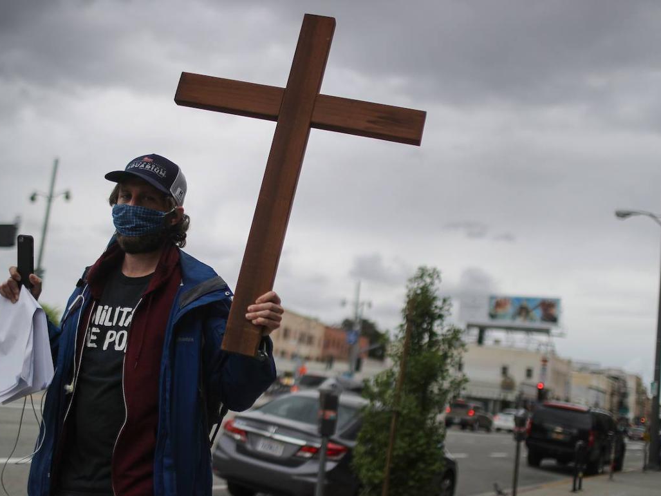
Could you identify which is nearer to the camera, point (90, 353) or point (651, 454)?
point (90, 353)

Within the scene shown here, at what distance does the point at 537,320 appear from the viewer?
2970 inches

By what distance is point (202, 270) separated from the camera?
2.77 meters

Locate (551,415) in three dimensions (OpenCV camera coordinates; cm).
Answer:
(633, 478, 2058)

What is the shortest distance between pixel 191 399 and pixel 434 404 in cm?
588

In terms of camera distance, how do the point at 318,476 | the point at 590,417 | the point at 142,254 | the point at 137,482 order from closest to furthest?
the point at 137,482 → the point at 142,254 → the point at 318,476 → the point at 590,417

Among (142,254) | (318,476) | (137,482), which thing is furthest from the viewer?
(318,476)

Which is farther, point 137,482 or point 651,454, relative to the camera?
point 651,454

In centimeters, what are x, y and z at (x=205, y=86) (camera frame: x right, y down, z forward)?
(-51, -66, 293)

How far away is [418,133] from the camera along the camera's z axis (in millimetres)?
2737

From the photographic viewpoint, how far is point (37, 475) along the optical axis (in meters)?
2.56

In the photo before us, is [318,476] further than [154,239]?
Yes

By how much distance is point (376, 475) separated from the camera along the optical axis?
25.0 ft

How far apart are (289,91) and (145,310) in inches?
39.6

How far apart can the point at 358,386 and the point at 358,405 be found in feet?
53.2

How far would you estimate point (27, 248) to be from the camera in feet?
8.58

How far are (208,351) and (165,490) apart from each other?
501mm

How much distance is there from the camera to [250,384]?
2508 millimetres

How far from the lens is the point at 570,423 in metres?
20.1

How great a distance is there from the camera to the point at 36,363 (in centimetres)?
261

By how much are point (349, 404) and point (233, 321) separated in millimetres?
7221

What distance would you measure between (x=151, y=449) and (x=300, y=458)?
20.0ft

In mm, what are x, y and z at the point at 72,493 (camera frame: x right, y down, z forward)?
(-913, 866, 2521)
